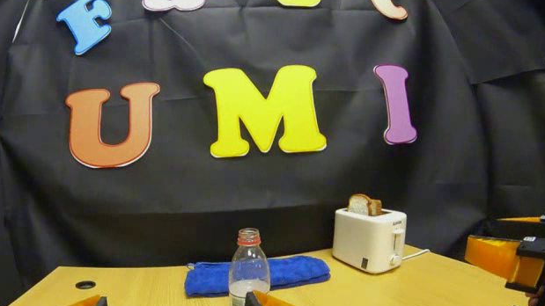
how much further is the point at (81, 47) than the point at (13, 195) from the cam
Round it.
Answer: approx. 0.18 m
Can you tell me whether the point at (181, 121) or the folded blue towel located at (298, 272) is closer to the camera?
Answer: the folded blue towel located at (298, 272)
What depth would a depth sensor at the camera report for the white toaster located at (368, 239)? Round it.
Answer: approx. 0.64 m
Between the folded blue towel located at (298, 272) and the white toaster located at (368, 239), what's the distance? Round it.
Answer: approx. 0.20 m
